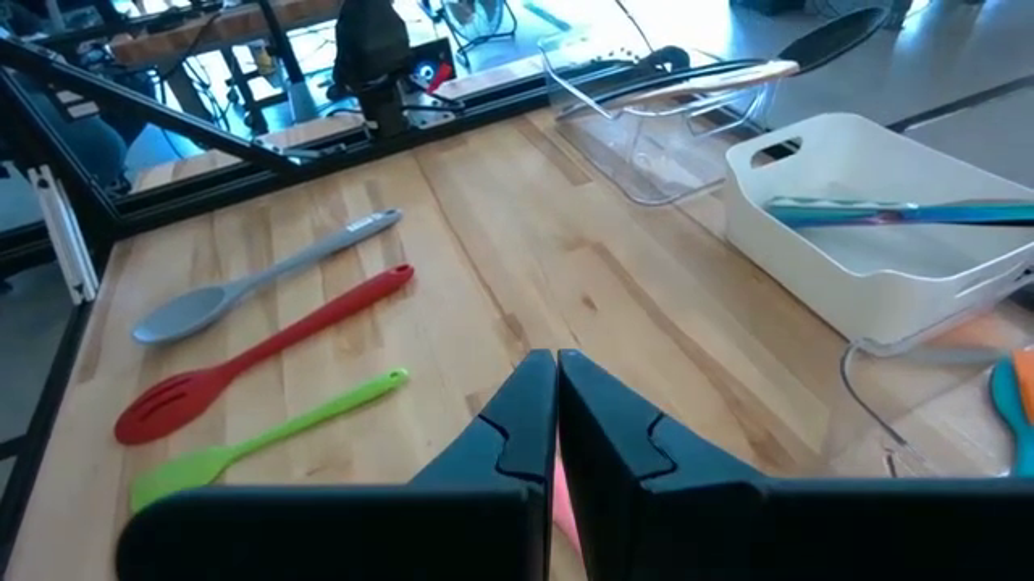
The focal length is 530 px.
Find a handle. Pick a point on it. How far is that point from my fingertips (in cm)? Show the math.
Where the fingertips would meet: pixel (565, 377), depth: about 10.9 cm
Handle: pixel (385, 381), depth: about 40.9 cm
Forward = object depth - fingertip depth = 40.9 - 10.9 = 30.0 cm
Right of the fingertips: about -11.1 cm
Down from the fingertips: about 5.4 cm
Distance = sqrt(forward^2 + right^2 + down^2) = sqrt(30.0^2 + (-11.1)^2 + 5.4^2) = 32.4 cm
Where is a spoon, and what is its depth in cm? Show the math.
Location: (196, 309)
Opposite edges: (136, 339), (395, 210)
Span in pixels = sqrt((395 - 136)^2 + (339 - 210)^2) = 289 px
Real span: about 27.3 cm
Depth = focal length * real span / span in pixels = 530 * 27.3 / 289 = 50.1 cm
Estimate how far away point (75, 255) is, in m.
0.557
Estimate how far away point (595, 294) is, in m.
0.457
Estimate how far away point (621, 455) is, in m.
0.067
